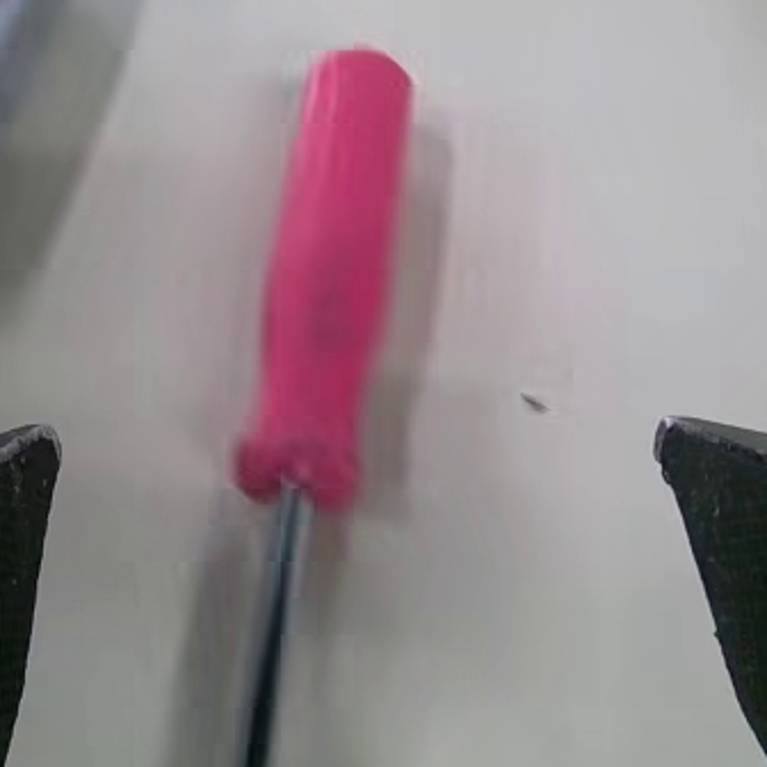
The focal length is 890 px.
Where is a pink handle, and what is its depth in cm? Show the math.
Pixel: (329, 277)
Endpoints: (271, 268), (388, 287)
Size in pixels = √((388 - 271)² + (287 - 268)²) = 119 px
Physical size ≈ 1.8 cm
Depth = focal length × physical size / size in pixels = 890 × 1.8 / 119 = 13.5 cm
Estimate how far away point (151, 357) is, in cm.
14.1
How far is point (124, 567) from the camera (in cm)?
12.3
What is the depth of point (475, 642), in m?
0.119
